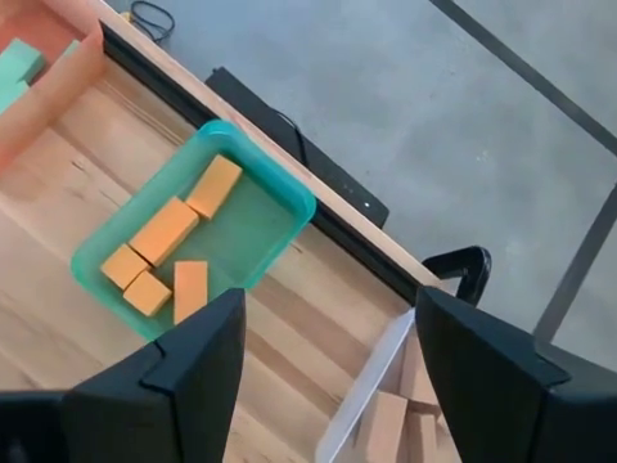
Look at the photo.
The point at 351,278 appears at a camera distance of 17.4 inches.
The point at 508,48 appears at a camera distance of 71.4 inches.
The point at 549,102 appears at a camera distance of 70.8 inches.
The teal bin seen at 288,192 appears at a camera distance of 15.8 inches.
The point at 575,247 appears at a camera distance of 65.5 inches.
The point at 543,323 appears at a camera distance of 61.3 inches.
